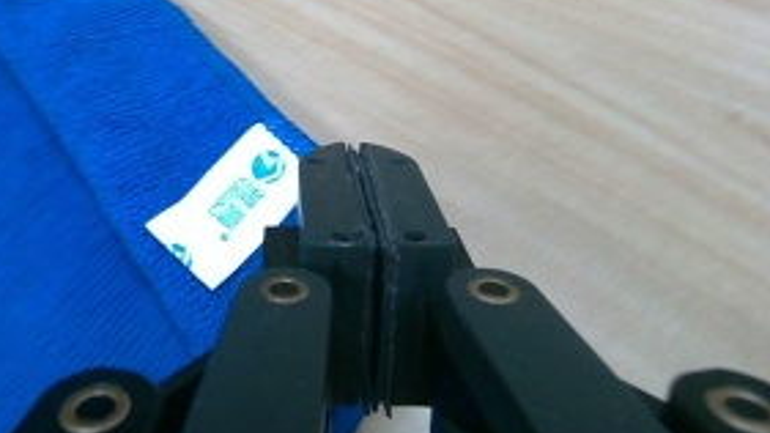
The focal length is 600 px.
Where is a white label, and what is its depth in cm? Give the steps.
Position in the image: (242, 198)
Opposite edges: (179, 258), (289, 148)
Apparent size = √((289 - 179)² + (258 - 148)²) = 156 px
Real size ≈ 3.8 cm
Depth = focal length × real size / apparent size = 600 × 3.8 / 156 = 14.6 cm
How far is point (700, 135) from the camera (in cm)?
14.8
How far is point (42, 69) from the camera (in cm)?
17.2
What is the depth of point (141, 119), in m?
0.161
